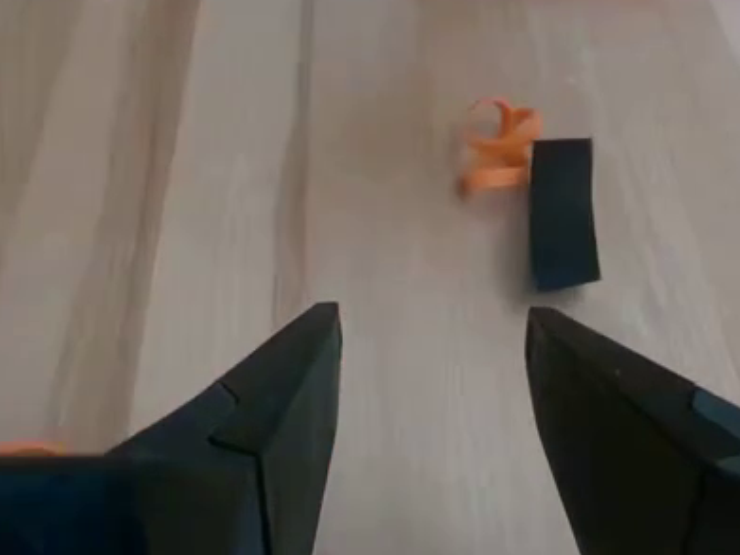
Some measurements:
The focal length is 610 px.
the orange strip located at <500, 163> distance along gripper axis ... 11.9 cm
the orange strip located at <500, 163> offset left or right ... right: 3.3 cm
